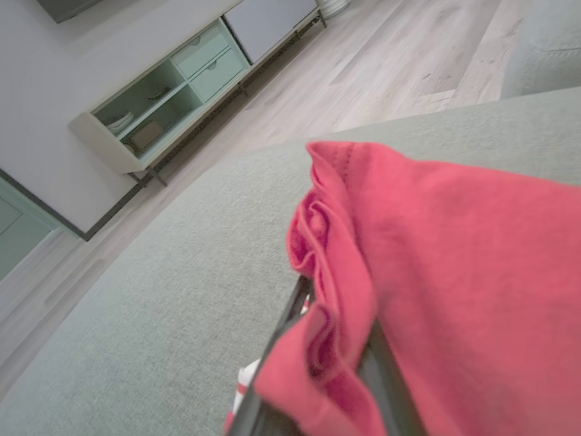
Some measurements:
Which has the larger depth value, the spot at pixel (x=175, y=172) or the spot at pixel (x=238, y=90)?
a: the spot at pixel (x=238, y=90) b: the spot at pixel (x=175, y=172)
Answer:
a
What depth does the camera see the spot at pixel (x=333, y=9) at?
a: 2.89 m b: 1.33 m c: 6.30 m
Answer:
a
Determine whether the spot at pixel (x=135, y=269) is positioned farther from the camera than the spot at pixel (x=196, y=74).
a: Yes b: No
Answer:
b
